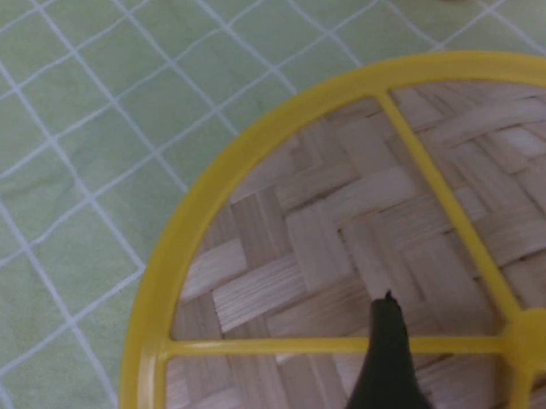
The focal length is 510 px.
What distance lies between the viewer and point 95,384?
0.682ft

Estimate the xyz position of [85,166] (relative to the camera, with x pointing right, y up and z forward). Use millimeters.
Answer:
(-92, 19, 258)

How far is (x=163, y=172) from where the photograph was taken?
24.7 centimetres

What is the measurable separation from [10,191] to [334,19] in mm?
185

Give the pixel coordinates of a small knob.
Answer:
(542,341)

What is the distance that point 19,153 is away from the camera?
267 millimetres

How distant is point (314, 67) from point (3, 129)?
16.5 cm

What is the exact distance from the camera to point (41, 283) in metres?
0.233

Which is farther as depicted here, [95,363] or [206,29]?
[206,29]

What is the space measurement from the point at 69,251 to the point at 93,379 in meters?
0.060

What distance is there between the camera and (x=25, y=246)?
24.2 centimetres

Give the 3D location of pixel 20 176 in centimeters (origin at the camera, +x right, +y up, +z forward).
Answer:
(-12.5, 1.4, 26.1)

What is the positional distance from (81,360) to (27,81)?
0.161 meters

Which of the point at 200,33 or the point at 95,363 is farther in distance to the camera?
the point at 200,33

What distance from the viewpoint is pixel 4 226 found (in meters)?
0.249

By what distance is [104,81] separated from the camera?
279mm

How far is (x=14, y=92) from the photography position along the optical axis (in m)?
0.286
